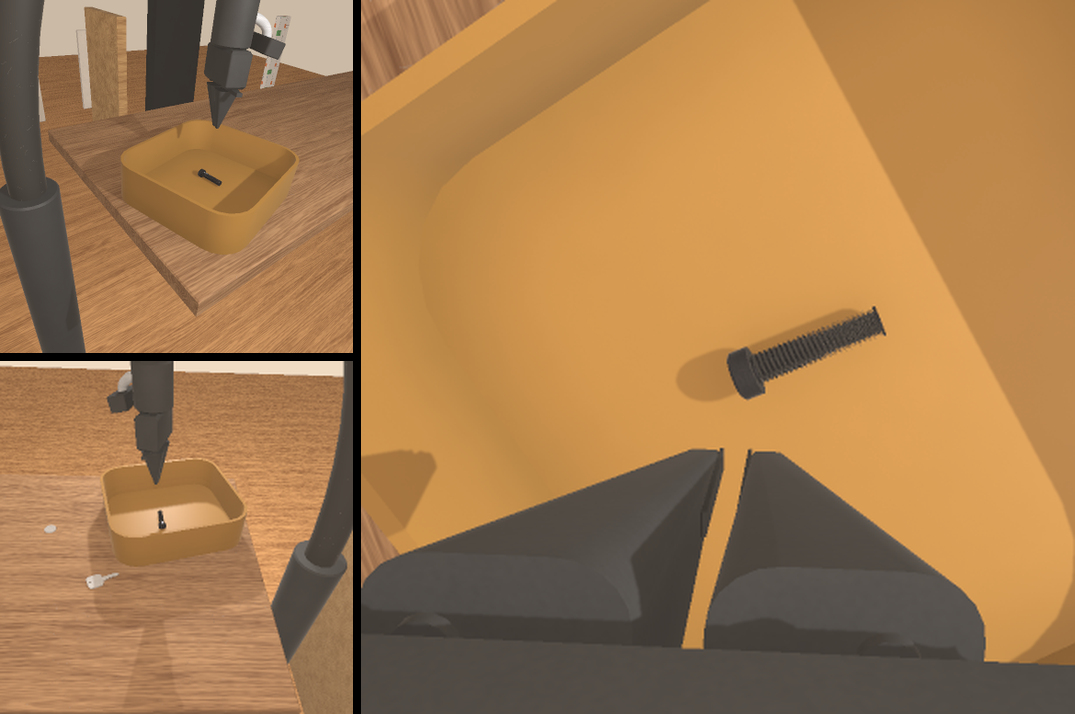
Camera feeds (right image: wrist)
(1) For this image, determine the depth of the bin seen at (830, 172). Report lengths in cm.
Solution: approx. 21.0 cm
(2) Find the distance between the bolt seen at (797, 352) and the camera. Report lengths in cm.
Solution: approx. 21.2 cm
(3) Taking 10 cm as the threshold, is pixel (708, 53) beyond it from the camera? Answer yes or no.
Solution: yes
(4) Estimate the real-world distance between pixel (708, 53) and the bolt seen at (797, 352). Report lengths in cm.
Solution: approx. 8.9 cm
(5) Give me the depth of pixel (851, 321). Report lengths in cm.
Solution: approx. 21.3 cm
(6) distance from camera to pixel (579, 384) (cm)?
Solution: approx. 23.5 cm
(7) Pixel (566, 309) — depth (cm)?
Solution: approx. 22.9 cm
(8) What distance separates pixel (1025, 404) from the camera (cm)?
Solution: approx. 22.1 cm
